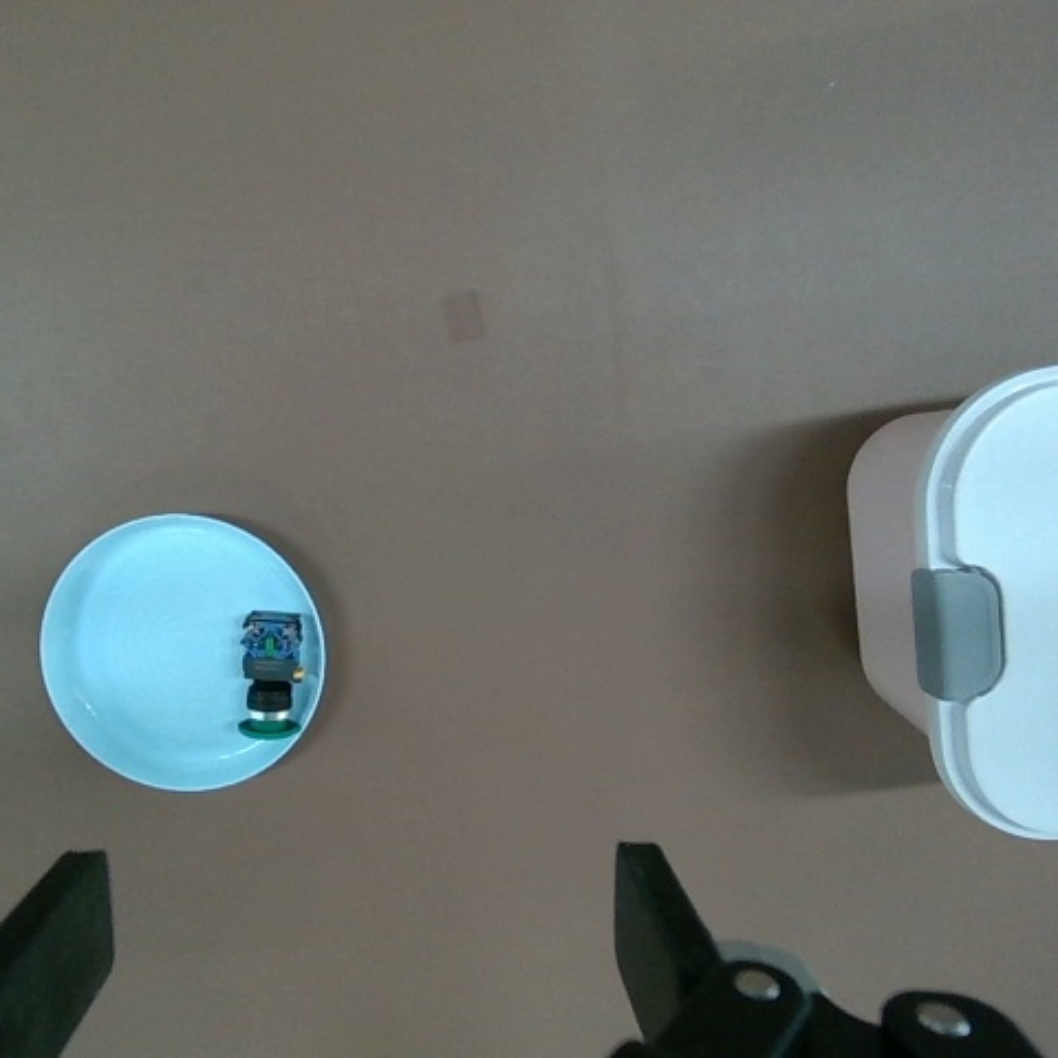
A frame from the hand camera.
Do you know how wide the light blue plate at [146, 607] is? Give it in inches. -> 7.2 inches
